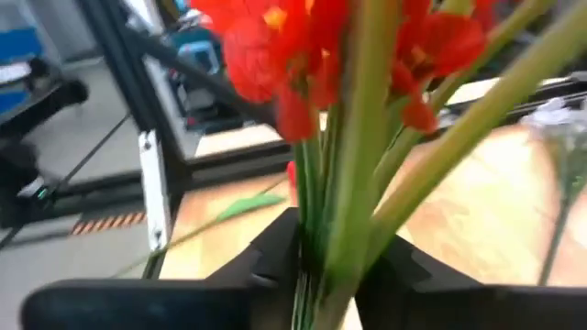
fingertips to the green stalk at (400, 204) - 4.3 cm
